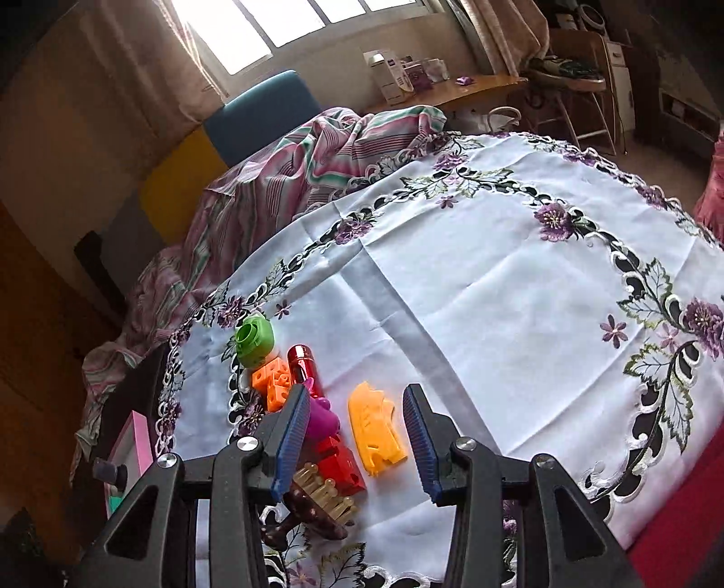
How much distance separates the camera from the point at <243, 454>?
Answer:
about 7.0 cm
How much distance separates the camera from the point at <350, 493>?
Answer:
about 17.4 cm
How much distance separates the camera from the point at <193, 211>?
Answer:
about 80.7 cm
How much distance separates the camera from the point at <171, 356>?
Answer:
about 43.9 cm
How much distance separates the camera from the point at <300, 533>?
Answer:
about 16.9 cm
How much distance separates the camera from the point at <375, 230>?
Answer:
about 36.2 cm
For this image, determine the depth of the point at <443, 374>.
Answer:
about 20.5 cm
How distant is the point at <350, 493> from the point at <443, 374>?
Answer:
about 11.5 cm
